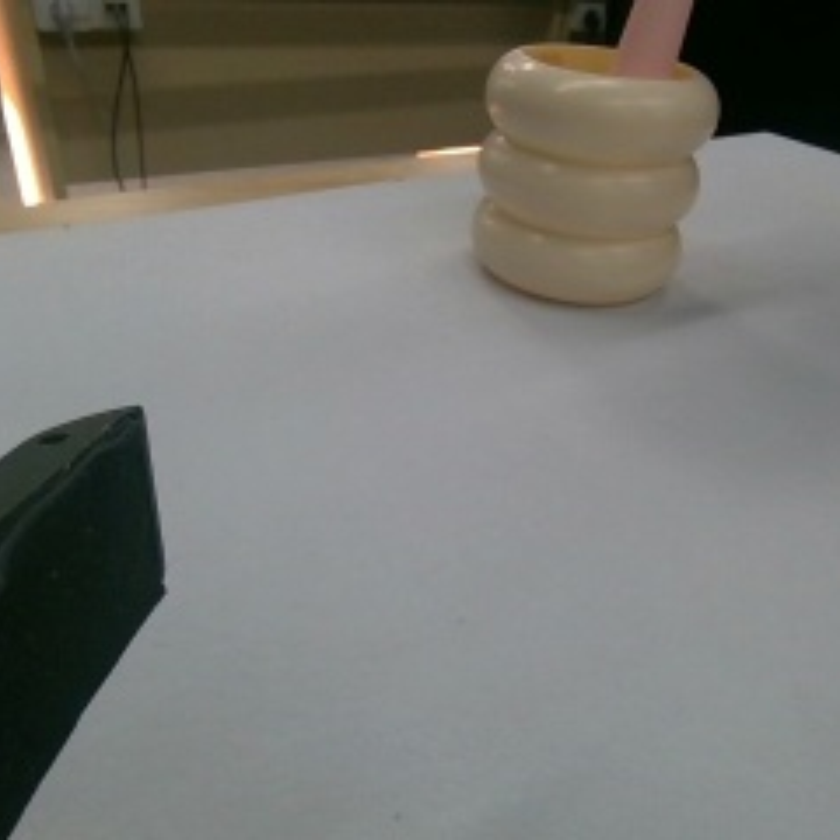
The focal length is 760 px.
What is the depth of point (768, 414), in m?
0.29
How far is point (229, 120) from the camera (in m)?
1.49
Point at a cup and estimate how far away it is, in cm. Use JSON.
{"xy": [596, 173], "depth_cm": 32.0}
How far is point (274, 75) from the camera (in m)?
1.49
